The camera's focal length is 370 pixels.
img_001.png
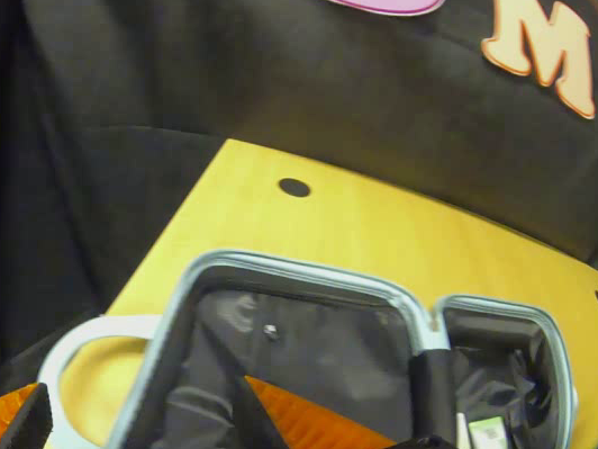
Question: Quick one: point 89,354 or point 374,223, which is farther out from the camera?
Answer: point 374,223

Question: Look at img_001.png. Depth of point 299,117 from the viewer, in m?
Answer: 0.613

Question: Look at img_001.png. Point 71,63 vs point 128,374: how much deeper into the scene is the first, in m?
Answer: 0.250

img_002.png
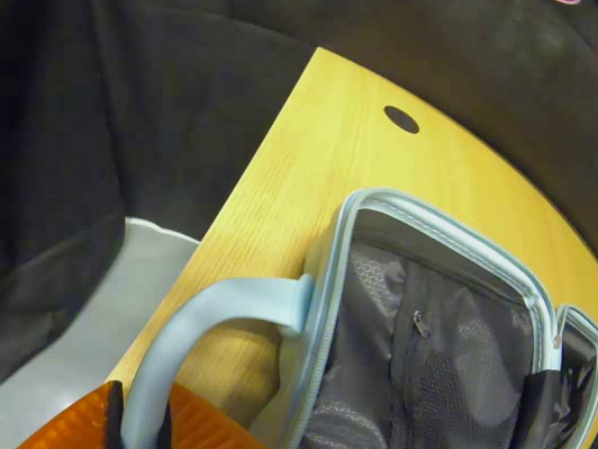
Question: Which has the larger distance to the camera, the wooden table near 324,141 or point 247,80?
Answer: point 247,80

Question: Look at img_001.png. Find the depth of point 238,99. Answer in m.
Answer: 0.596

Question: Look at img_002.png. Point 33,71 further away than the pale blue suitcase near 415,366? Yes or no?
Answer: yes

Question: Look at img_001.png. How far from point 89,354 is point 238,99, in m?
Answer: 0.520

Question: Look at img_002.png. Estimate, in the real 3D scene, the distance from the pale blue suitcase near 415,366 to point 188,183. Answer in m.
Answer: 0.695

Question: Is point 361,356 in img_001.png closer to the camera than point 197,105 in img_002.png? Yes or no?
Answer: yes

